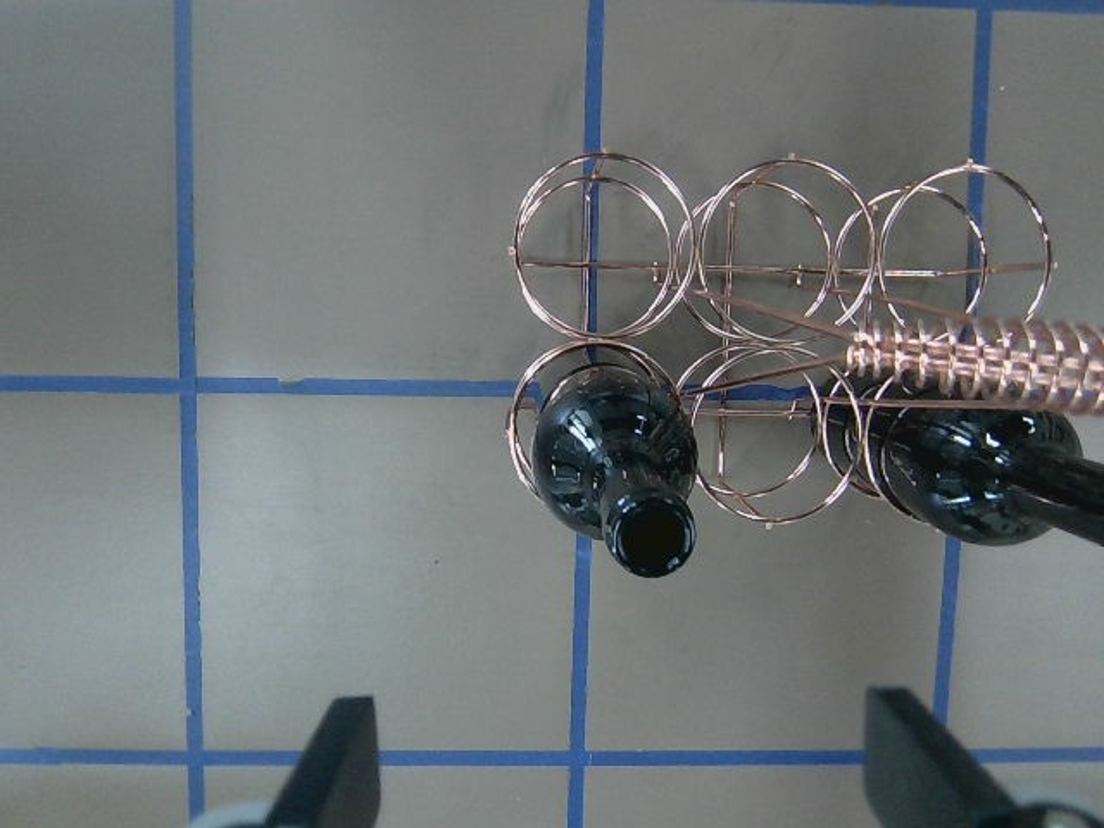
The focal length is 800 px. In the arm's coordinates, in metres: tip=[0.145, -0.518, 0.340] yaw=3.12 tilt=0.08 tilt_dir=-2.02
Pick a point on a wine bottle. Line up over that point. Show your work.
Wine bottle: pixel (614, 449)
Spot straight below the gripper: (570, 535)
Offset right in the image ~ 0.018 m
Offset up in the image ~ 0.038 m
Image right, in the arm's axes = (cos(yaw), sin(yaw)) = (cos(3.12), sin(3.12)) = (-1.000, 0.022)
Image up, in the arm's axes = (-sin(yaw), cos(yaw)) = (-0.022, -1.000)
Move = offset right * image right + offset up * image up = 0.018 * (-1.000, 0.022) + 0.038 * (-0.022, -1.000) = (-0.019, -0.038) m
Target = tip + move = (0.145, -0.518) + (-0.019, -0.038) = (0.126, -0.556) m
Length of the move = sqrt((-0.019)**2 + (-0.038)**2) = 0.042 m
Lined up before the move (within 0.02 m)? 0.042 >= 0.02, so no
